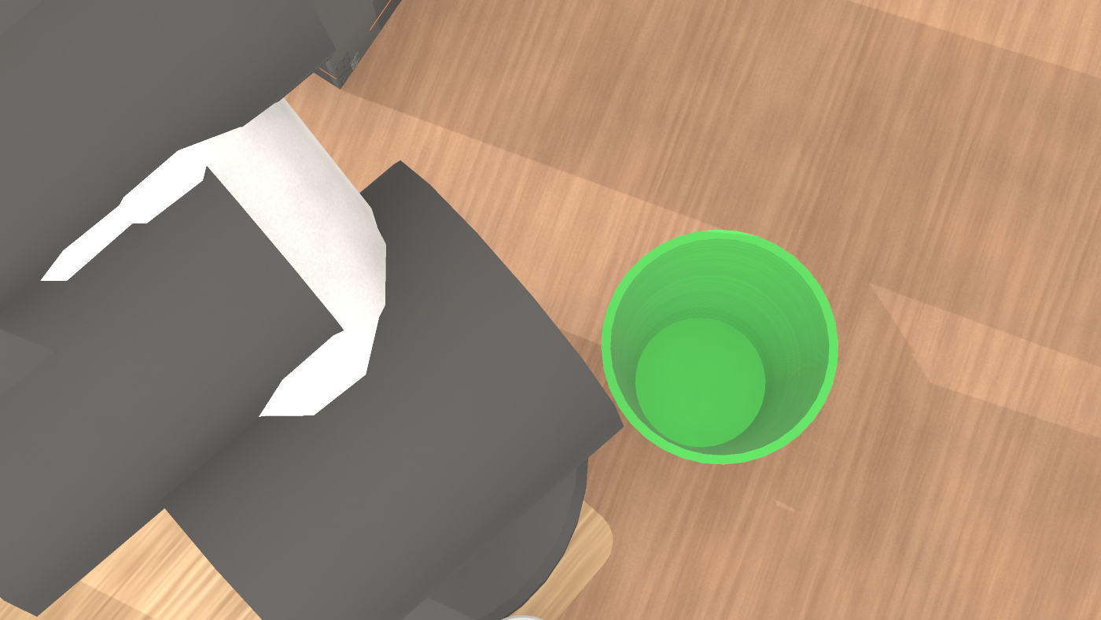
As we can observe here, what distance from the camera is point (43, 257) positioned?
1.793 feet

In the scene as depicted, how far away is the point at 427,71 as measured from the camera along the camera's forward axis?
82.8 centimetres

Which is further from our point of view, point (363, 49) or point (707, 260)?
point (363, 49)

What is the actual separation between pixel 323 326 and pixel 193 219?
0.158ft

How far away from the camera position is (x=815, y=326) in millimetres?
724

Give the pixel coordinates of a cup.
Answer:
(719, 347)

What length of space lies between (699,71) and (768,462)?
0.497 feet

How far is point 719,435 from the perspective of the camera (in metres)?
0.80

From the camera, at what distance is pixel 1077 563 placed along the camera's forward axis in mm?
798

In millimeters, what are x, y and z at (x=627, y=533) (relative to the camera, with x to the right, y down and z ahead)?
(29, 82, 800)

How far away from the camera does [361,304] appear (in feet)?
1.95

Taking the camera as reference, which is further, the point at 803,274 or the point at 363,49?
the point at 363,49

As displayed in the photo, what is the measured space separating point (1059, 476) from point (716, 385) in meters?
0.13

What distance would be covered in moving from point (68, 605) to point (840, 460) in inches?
11.41

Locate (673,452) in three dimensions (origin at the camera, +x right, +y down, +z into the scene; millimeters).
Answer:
(40, 46, 705)

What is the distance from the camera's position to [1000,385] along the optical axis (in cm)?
80.8

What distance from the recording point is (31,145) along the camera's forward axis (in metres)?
0.52

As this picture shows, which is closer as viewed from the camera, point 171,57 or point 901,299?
point 171,57
